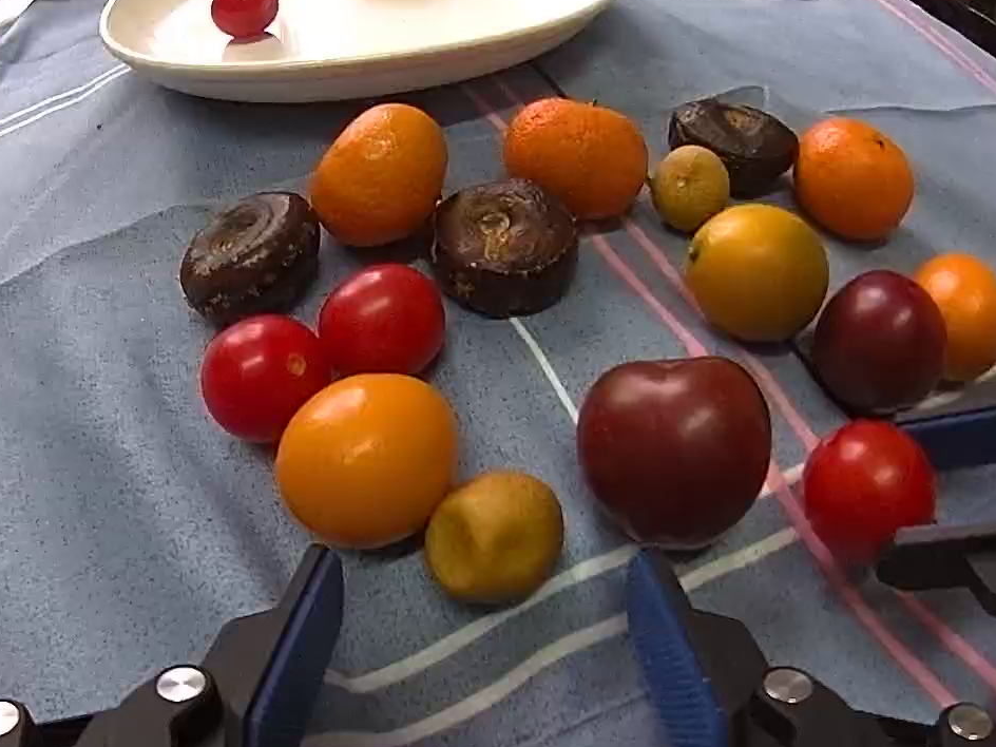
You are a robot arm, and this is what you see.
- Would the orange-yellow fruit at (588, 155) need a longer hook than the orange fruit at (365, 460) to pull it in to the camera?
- yes
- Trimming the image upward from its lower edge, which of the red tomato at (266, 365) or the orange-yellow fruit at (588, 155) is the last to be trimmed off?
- the orange-yellow fruit
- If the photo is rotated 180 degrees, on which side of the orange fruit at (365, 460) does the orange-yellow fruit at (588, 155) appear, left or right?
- left
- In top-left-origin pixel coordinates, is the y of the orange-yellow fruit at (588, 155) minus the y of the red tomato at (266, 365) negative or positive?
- negative
